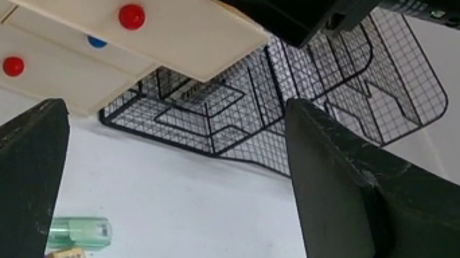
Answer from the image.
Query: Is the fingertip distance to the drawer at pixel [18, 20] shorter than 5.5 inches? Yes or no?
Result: no
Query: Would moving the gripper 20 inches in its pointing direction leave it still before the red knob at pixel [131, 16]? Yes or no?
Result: no
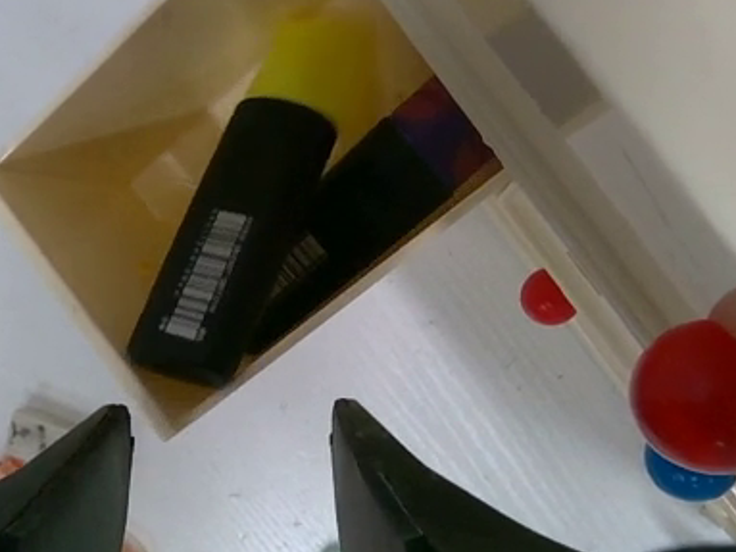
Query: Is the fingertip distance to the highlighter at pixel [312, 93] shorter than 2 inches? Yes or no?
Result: no
